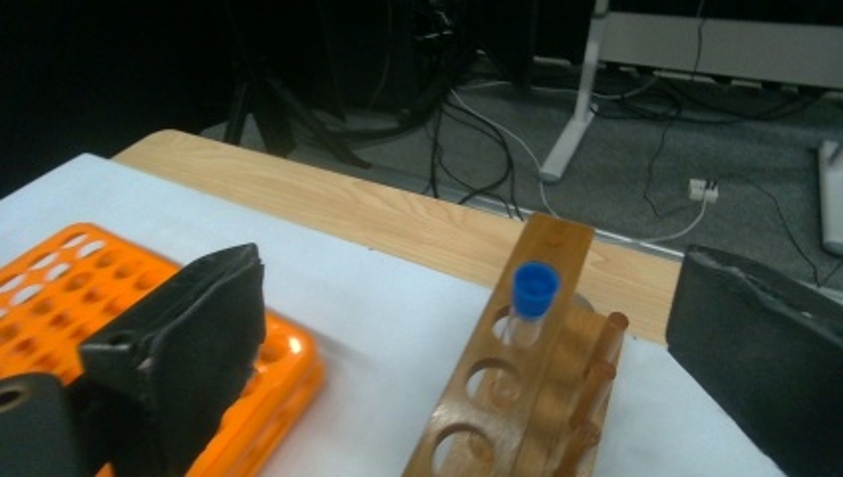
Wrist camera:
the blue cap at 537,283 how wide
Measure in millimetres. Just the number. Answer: 16
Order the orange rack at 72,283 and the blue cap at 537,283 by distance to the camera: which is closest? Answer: blue cap
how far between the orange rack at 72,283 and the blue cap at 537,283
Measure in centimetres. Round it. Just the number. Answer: 31
